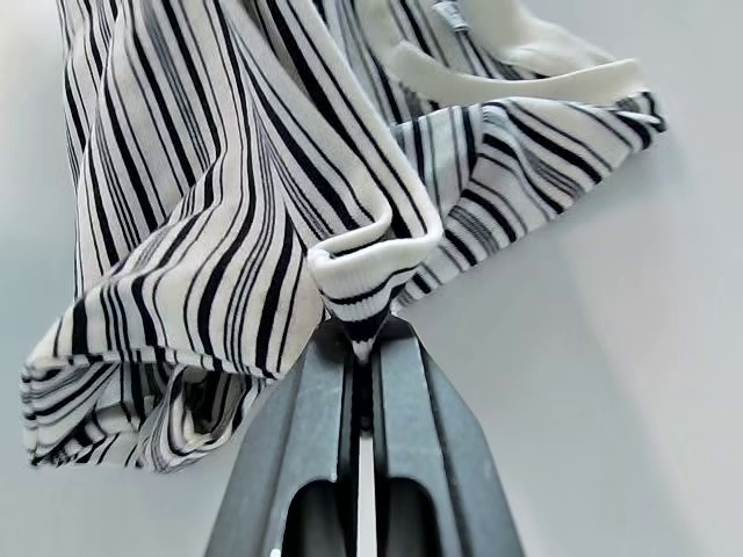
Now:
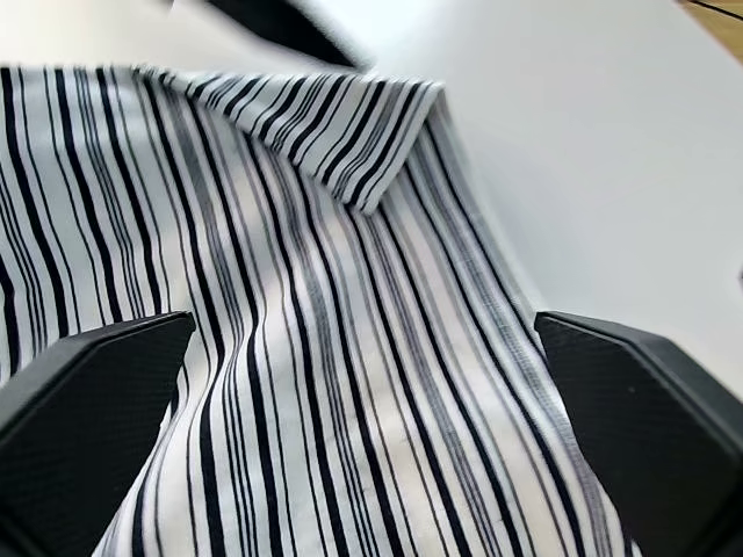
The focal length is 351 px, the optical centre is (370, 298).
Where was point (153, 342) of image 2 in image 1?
on the gripper
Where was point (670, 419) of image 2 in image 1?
on the gripper
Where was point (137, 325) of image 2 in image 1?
on the gripper
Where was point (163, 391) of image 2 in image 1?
on the gripper
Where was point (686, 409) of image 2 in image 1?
on the gripper
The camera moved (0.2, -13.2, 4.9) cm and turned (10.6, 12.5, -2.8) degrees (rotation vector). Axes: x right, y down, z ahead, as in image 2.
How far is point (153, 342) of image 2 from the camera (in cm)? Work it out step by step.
Same point in image 1: it moves with the camera, so can't triangulate
Depth by eye ≈ 8.2 cm
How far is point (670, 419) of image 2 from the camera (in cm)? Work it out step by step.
Same point in image 1: it moves with the camera, so can't triangulate
Depth by eye ≈ 5.5 cm
